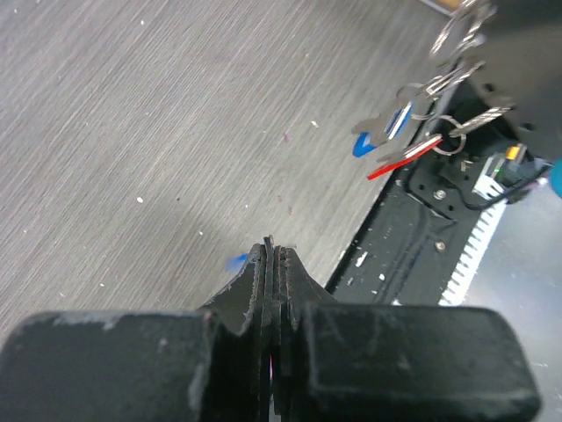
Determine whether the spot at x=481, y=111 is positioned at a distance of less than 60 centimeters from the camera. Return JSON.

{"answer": true}

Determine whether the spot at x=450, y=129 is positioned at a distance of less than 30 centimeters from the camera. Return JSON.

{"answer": false}

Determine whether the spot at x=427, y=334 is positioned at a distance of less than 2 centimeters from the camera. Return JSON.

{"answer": false}

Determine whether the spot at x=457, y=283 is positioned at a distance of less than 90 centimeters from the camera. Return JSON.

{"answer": true}

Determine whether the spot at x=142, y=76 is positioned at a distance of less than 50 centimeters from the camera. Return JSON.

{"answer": true}

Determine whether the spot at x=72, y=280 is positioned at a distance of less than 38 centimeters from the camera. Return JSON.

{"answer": true}

